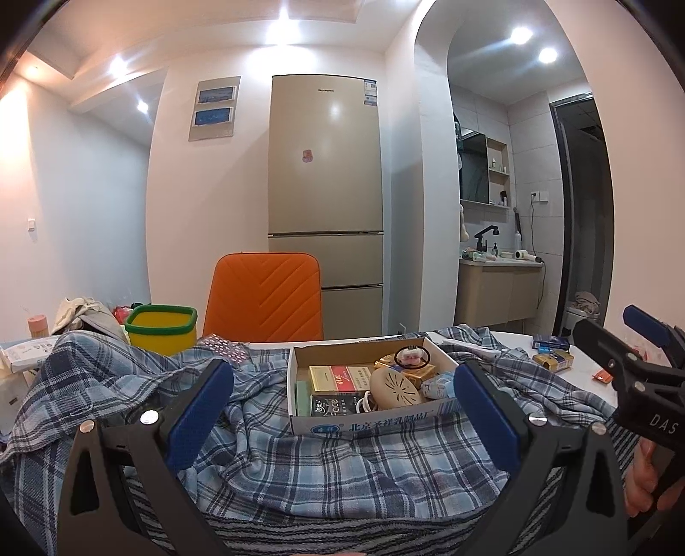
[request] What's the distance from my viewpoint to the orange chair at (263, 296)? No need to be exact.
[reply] The depth is 73 cm.
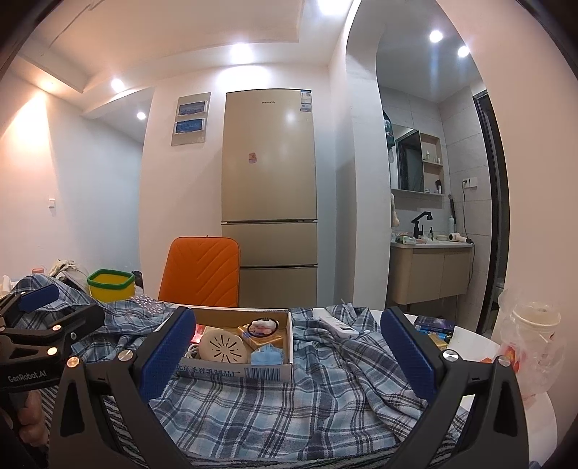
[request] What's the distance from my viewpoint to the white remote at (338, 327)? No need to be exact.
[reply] The depth is 40 cm.
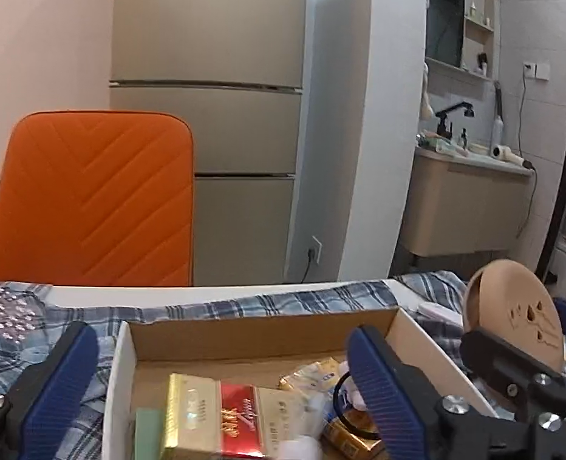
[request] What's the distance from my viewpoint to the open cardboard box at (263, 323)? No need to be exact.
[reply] The depth is 29 cm.
